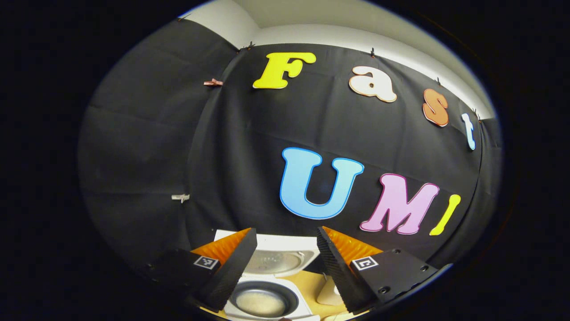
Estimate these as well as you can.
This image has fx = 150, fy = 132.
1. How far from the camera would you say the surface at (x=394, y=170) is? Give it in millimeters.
439 millimetres
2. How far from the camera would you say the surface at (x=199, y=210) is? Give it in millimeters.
605 millimetres
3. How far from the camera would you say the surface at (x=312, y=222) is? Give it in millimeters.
517 millimetres
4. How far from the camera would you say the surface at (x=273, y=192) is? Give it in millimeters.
566 millimetres
